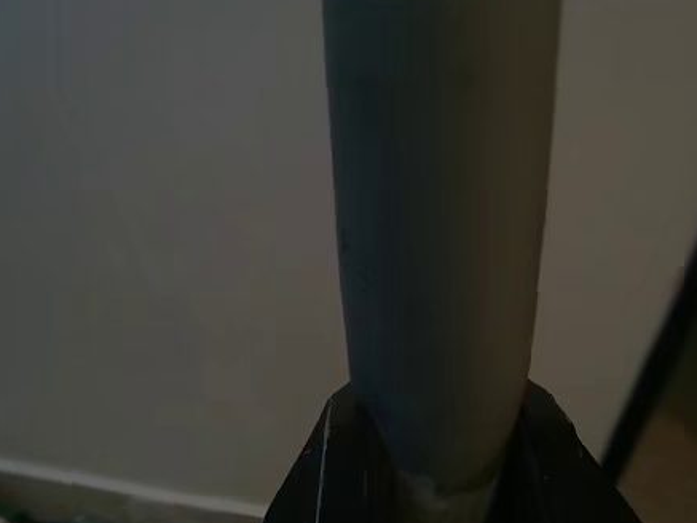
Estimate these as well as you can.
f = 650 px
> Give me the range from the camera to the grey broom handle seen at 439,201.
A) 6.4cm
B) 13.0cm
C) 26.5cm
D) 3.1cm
A)
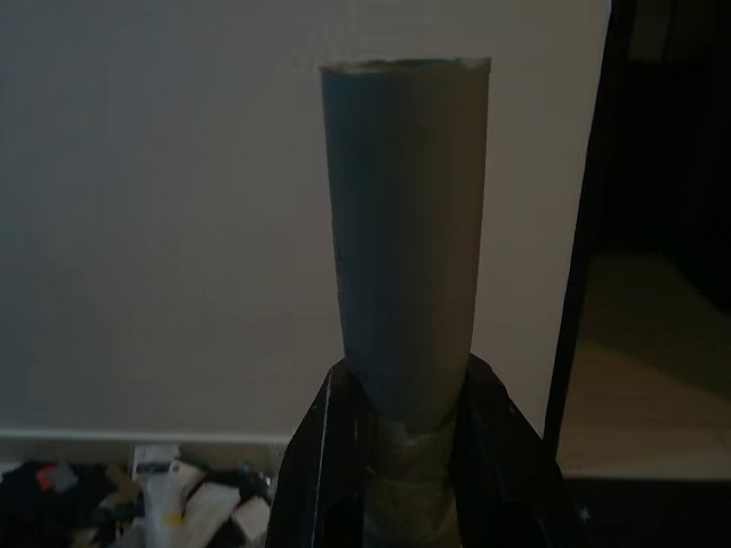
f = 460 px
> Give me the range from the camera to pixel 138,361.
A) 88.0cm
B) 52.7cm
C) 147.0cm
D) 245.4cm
A)
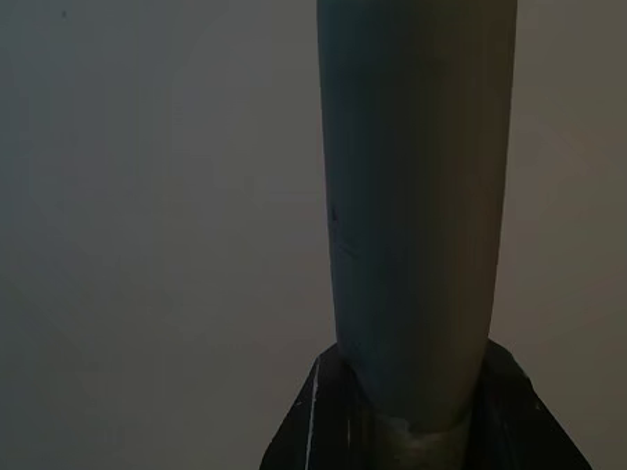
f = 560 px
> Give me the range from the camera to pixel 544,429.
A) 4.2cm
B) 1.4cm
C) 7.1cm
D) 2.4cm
C)
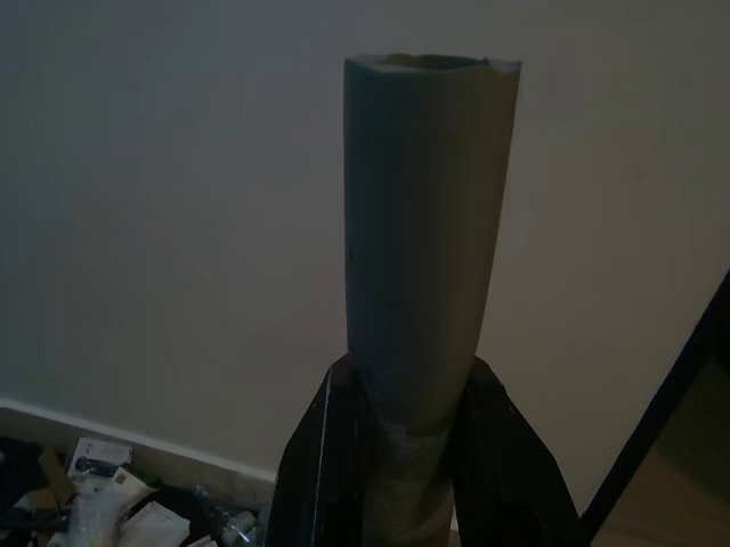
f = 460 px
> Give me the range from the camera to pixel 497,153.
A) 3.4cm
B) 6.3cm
B)
